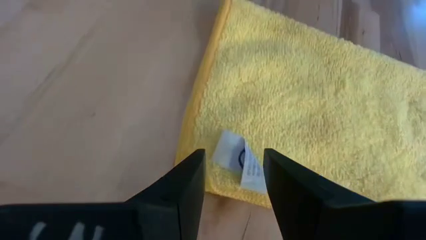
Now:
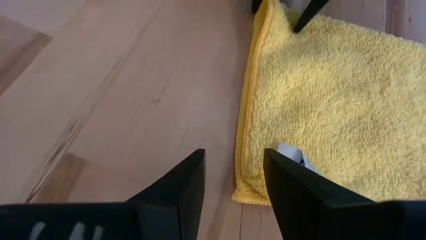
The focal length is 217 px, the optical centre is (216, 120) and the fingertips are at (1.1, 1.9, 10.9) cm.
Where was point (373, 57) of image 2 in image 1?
[330, 60]
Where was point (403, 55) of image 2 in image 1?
[359, 61]
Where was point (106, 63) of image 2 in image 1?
[38, 72]
